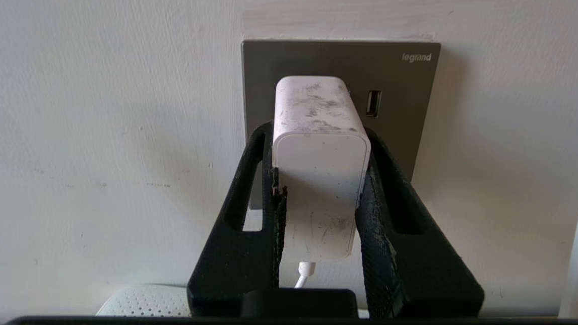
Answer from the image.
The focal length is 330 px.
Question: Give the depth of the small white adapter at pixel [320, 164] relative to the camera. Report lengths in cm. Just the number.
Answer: 10.3

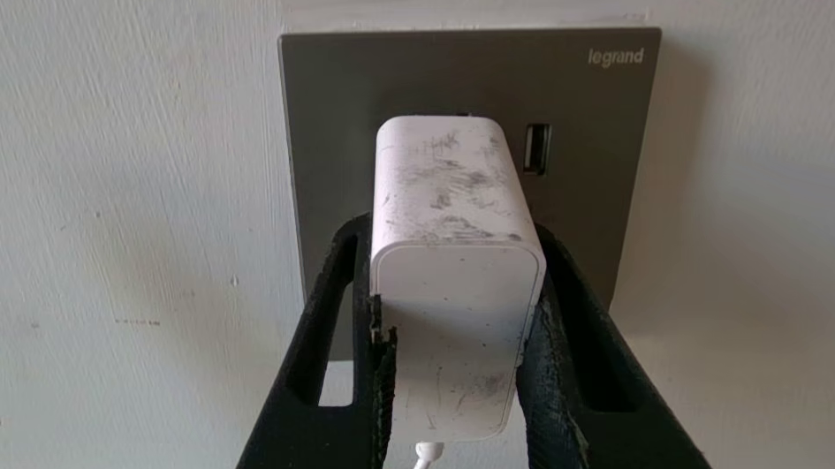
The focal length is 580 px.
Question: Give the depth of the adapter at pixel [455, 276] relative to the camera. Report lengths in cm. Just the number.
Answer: 10.1

